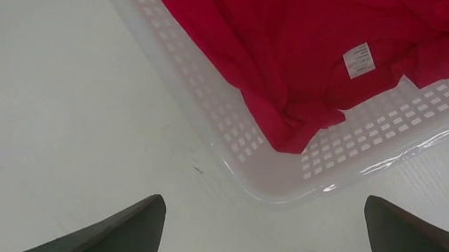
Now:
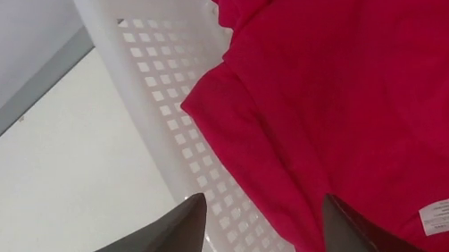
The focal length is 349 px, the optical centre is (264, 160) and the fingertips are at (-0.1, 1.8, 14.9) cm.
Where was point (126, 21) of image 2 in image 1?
out of view
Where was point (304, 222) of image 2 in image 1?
[247, 69]
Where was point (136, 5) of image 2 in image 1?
out of view
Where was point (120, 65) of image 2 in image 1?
out of view
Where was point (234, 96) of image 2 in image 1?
out of view
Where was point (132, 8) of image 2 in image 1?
out of view
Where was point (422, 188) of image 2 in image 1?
[343, 35]
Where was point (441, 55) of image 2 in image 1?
out of view
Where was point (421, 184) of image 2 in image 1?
[342, 32]
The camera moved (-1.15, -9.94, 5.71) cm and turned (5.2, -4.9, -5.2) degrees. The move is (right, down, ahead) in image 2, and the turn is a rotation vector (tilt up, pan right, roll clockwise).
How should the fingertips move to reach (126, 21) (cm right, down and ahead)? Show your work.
In image 1: out of view, so can't triangulate
Depth ≈ 23.9 cm
Right of the camera ≈ -9.6 cm
Down from the camera ≈ -9.6 cm
From the fingertips = (right, down, depth) − fingertips = (-9.6, -9.6, 23.9) − (-0.1, 1.8, 14.9) = (-9.5, -11.4, 9.0) cm
Between the fingers? no
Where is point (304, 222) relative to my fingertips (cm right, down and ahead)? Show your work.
In image 1: (247, 69)
Lens distortion: small
With the camera's turn undone = (247, 69) rotated by (-5.2, 4.9, 5.2) degrees = (284, 102)
Shift in y = 102 − 222 = -120 px
Pixels from centre = 102 − 160 = -58 px
Depth = (focal length × move down − pixels from centre × move ahead) ÷ shift = (349 × (-9.94) − (-58) × 5.71) ÷ (-120) = (-3469.06 − (-331.18)) ÷ (-120) = -3137.88 ÷ (-120) = 26.1 cm
Right of the camera = (x − centre x) × depth ÷ focal length = (304 − 264) × 26.1 ÷ 349 = 3.0 cm
Down from the camera = (y − centre y) × depth ÷ focal length = (222 − 160) × 26.1 ÷ 349 = 4.6 cm
From the fingertips = (right, down, depth) − fingertips = (3.0, 4.6, 26.1) − (-0.1, 1.8, 14.9) = (3.1, 2.8, 11.2) cm
Between the fingers? no
